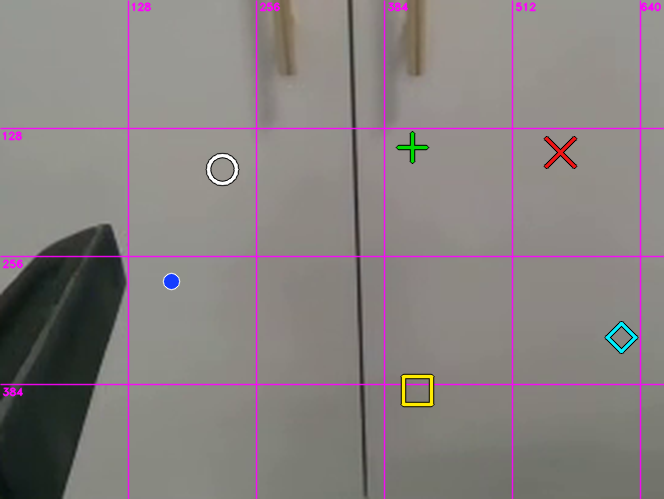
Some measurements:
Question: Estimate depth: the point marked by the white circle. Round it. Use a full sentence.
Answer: From where the picture was taken, the point marked by the white circle is about 56cm away.

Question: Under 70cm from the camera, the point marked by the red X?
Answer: Yes.

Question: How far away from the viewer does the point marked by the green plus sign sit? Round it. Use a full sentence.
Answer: The point marked by the green plus sign has a depth from the camera of 54cm.

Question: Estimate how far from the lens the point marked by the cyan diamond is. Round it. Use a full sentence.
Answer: The distance from the camera to the point marked by the cyan diamond is 62cm.

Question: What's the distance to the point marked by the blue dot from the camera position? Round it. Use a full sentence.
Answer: The depth of the point marked by the blue dot is 61cm.

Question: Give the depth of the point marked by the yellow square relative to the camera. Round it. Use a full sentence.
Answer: The scene depth at the point marked by the yellow square is 66cm.

